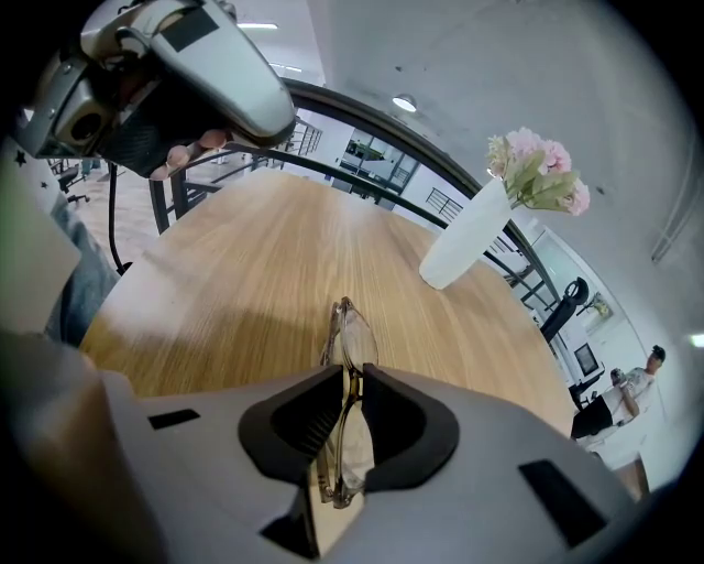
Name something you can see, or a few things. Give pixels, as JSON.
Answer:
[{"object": "glasses", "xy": [350, 331]}]

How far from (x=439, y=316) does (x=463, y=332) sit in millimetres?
52

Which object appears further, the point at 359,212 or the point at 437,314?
the point at 359,212

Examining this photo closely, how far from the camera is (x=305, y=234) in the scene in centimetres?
22.5

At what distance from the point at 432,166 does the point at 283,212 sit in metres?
0.548

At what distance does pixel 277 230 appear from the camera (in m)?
0.205

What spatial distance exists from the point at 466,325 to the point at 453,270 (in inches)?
3.75

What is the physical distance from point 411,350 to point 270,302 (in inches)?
5.75

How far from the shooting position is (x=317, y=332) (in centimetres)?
13.5

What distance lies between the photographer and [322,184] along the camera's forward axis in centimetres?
42.9

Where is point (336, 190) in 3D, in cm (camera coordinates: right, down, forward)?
(-5.2, -26.9, 43.8)

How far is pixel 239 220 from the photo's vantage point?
0.187 m

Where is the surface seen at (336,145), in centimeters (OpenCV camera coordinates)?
(-53.9, -411.2, 410.2)

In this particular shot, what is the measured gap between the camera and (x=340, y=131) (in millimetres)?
3941

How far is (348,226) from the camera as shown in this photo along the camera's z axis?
29.9 cm

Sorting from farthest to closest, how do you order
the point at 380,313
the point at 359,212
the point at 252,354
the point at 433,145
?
the point at 433,145 > the point at 359,212 > the point at 380,313 > the point at 252,354

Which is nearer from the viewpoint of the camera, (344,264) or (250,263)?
(250,263)

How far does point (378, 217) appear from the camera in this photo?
41.4cm
